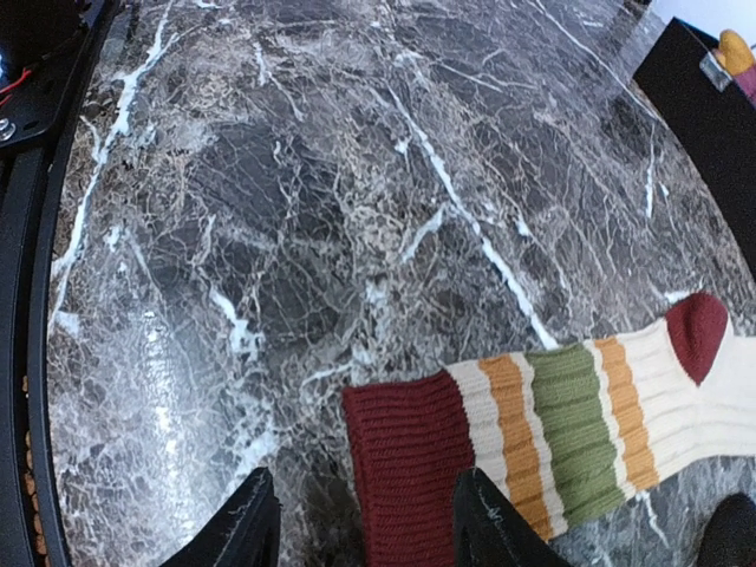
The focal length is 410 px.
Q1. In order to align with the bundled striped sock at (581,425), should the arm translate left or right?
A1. Right

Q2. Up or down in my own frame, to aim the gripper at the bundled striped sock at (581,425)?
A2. Down

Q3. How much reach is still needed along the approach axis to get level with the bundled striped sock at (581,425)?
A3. 4.1 centimetres

